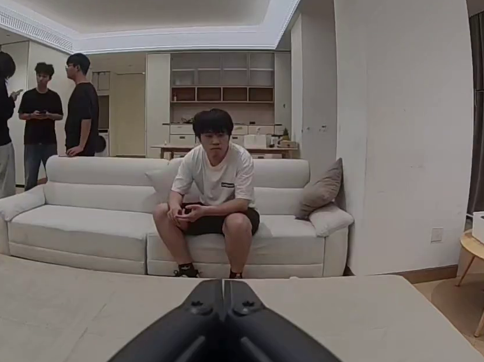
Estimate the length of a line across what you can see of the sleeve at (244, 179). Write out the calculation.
Physical size ≈ 28.0 cm
Edge pixels: (244, 151), (244, 199)
Size in the image = 199 - 151 = 48 px
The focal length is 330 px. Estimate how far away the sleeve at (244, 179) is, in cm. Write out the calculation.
Distance from the camera = focal length · physical size / size in the image = 330 · 28.0 / 48 = 192.5 cm
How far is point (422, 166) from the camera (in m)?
1.81
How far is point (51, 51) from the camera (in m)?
5.35
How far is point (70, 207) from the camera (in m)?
2.65
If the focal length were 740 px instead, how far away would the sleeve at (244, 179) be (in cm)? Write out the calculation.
Distance from the camera = focal length · physical size / size in the image = 740 · 28.0 / 48 = 431.7 cm
